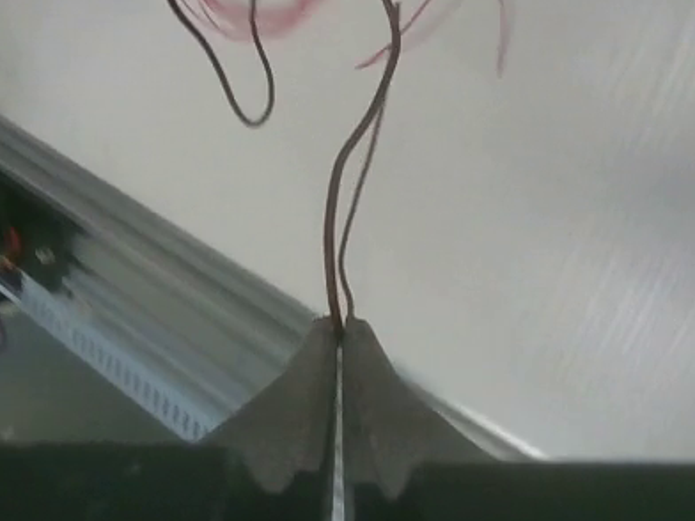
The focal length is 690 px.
**Question:** Find out if pixel (302,431) is farther than 6 in from the camera
Yes or no?
**Answer:** No

**Question:** Let me know whether pixel (348,151) is farther from the camera than 10 in. Yes or no?
**Answer:** Yes

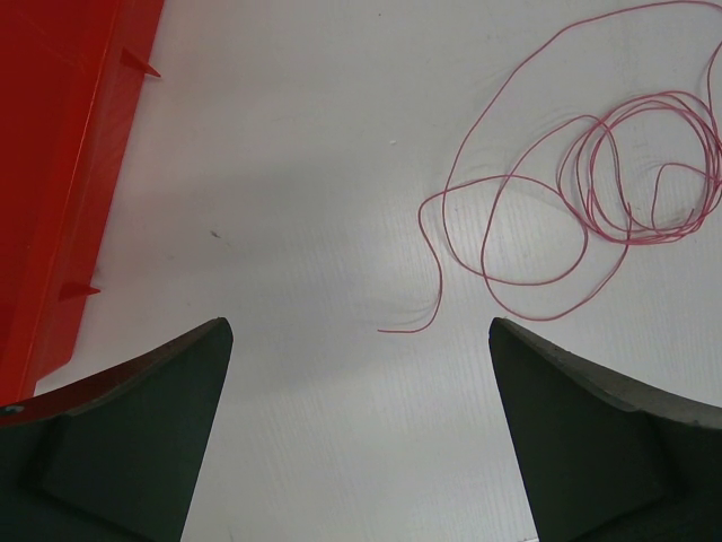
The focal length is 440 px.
**Question:** Find out if pixel (325,379) is farther than 30 in from the camera
Yes or no?
**Answer:** No

**Question:** Let me know whether pixel (122,93) is farther from the camera than 6 in. Yes or no?
**Answer:** Yes

